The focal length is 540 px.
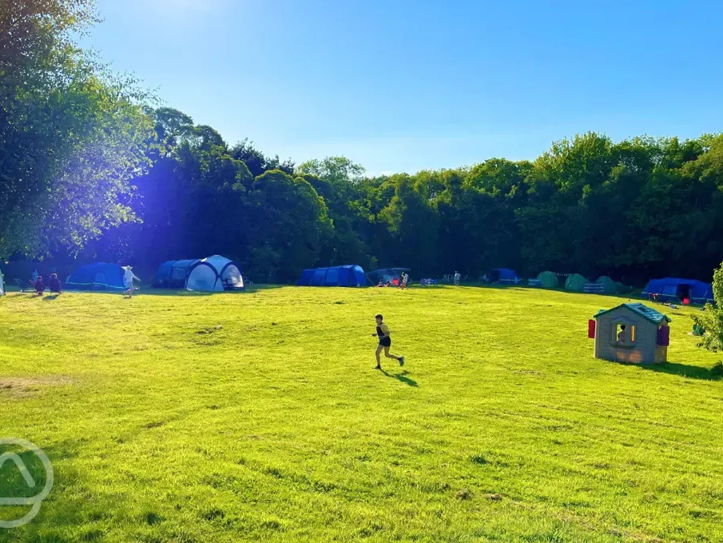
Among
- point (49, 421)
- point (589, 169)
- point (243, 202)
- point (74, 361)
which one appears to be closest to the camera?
point (49, 421)

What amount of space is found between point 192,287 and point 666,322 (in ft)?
90.9

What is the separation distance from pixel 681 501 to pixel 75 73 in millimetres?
13004

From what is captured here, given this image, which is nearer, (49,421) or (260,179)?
(49,421)

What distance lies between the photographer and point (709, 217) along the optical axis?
48025 mm

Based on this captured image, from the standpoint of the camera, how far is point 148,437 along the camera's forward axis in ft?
26.0

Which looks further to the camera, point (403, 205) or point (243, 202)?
point (403, 205)

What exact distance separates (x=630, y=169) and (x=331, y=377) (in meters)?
52.1

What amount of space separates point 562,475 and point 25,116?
34.1 feet

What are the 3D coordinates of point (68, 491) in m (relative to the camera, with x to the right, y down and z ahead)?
(-3.30, 2.47, 6.00)

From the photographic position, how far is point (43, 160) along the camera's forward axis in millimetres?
9713

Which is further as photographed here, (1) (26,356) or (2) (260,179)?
(2) (260,179)

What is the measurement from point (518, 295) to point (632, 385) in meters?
23.5

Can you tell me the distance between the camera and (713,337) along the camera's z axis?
52.9ft

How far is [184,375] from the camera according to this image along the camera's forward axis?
40.8 ft

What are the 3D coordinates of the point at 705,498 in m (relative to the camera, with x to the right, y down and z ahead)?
(4.14, 2.73, 6.58)

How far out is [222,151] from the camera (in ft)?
168

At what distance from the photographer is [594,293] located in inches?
1884

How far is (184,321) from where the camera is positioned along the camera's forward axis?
65.9 feet

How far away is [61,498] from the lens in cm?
584

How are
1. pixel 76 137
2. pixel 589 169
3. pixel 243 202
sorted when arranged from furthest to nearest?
pixel 589 169, pixel 243 202, pixel 76 137

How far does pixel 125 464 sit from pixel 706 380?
1456 centimetres

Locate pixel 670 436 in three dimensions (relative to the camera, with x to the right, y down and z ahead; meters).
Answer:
(5.18, 2.76, 9.14)
